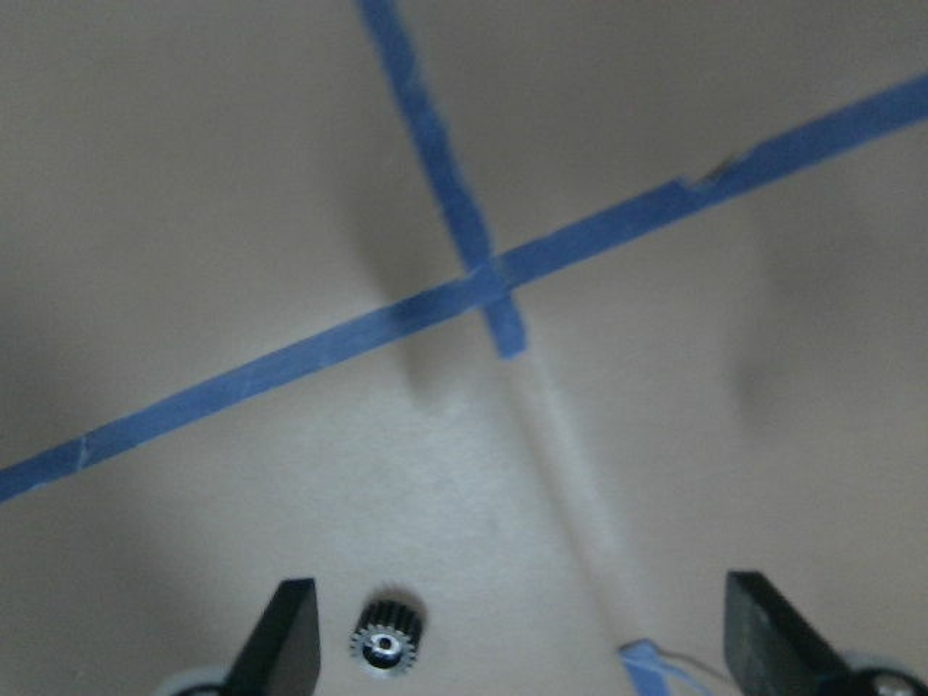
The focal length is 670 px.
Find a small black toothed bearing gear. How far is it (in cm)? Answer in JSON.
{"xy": [387, 631], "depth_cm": 21.5}
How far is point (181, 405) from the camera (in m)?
0.21
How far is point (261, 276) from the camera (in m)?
0.19
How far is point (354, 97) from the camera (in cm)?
17.4
